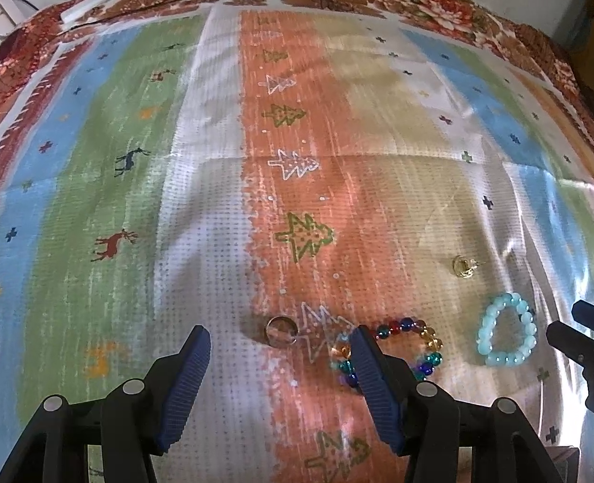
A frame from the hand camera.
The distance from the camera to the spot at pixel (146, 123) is 9.5 inches.
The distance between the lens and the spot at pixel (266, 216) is 8.1 inches.
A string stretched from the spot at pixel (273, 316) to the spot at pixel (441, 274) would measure 5.1 inches.
